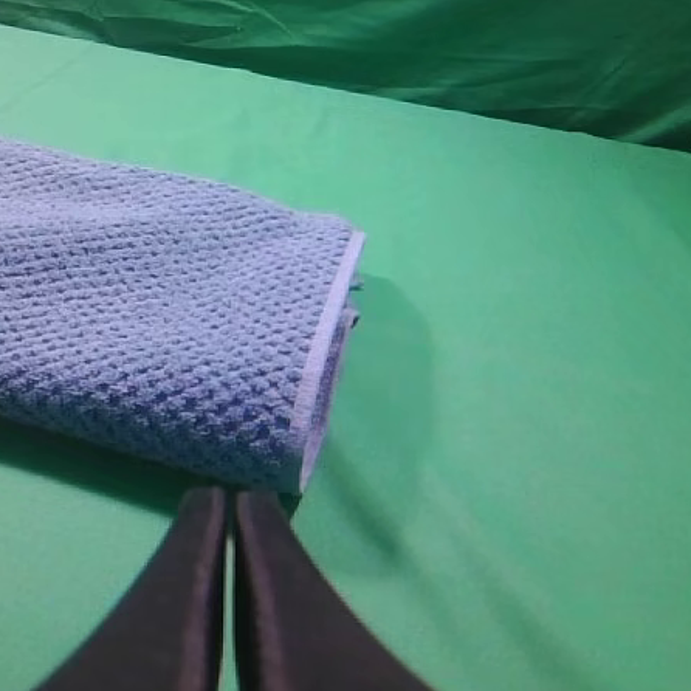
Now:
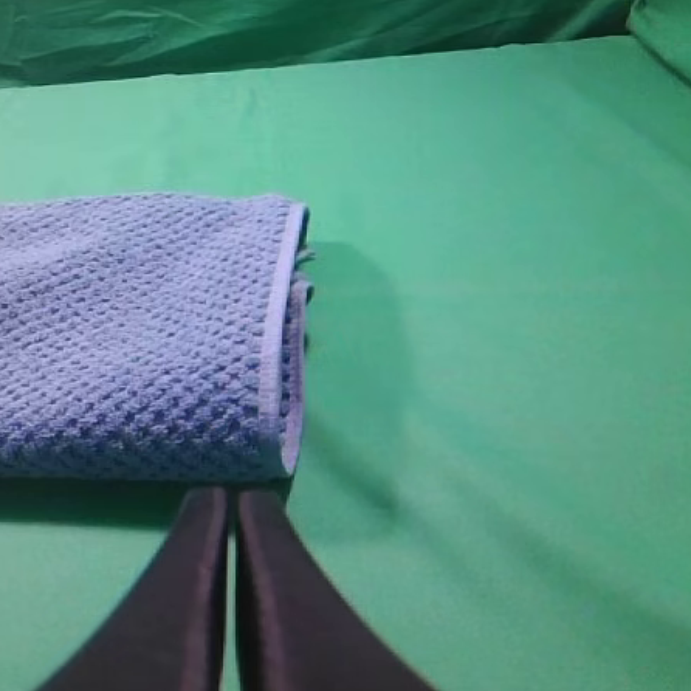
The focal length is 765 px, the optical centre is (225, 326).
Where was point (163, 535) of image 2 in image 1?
[164, 520]
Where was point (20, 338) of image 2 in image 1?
[64, 291]
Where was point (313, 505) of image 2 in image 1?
[317, 529]
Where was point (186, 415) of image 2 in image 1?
[218, 410]
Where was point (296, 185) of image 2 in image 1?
[354, 213]
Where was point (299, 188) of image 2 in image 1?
[357, 217]
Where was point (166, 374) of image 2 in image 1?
[206, 364]
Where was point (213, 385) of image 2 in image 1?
[250, 387]
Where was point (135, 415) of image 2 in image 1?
[167, 397]
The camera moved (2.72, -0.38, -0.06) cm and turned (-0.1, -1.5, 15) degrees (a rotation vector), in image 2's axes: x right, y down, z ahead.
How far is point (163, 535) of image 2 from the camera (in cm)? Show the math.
Match in image 1: (164, 520)
Lens distortion: small
Without the rotation = (164, 520) rotated by (0.1, 1.5, -15) degrees = (236, 525)
Disparity in x = 236 - 163 = 73 px
Pixels from centre = 236 - 225 = 11 px
Depth = (focal length * move right - pixels from centre * move ahead) / disparity = (765 * 2.72 - 11 * (-0.06)) / 73 = (2080.8 - (-0.66)) / 73 = 2081.46 / 73 = 28.5 cm
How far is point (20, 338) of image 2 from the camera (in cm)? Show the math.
Match in image 1: (64, 291)
Lens distortion: small
Without the rotation = (64, 291) rotated by (0.1, 1.5, -15) degrees = (81, 330)
Disparity in x = 81 - 20 = 61 px
Pixels from centre = 81 - 225 = -144 px
Depth = (focal length * move right - pixels from centre * move ahead) / disparity = (765 * 2.72 - (-144) * (-0.06)) / 61 = (2080.8 - 8.64) / 61 = 2072.16 / 61 = 34.0 cm
